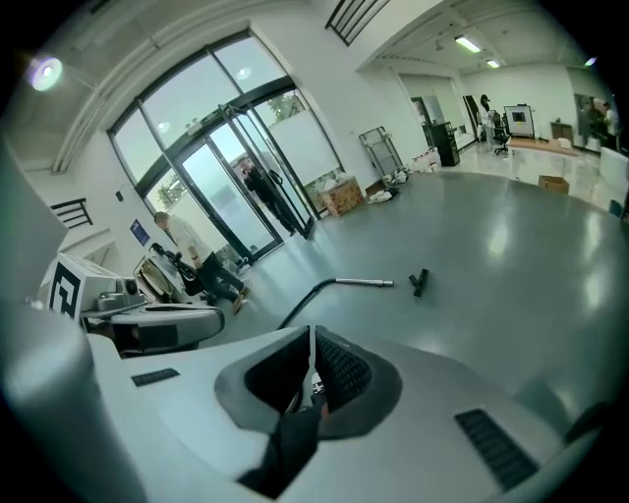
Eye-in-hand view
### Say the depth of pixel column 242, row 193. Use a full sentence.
The camera sees pixel column 242, row 193 at a depth of 2.31 meters.

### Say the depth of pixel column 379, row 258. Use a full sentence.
The camera sees pixel column 379, row 258 at a depth of 1.28 meters.

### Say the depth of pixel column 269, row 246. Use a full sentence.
The camera sees pixel column 269, row 246 at a depth of 2.82 meters.

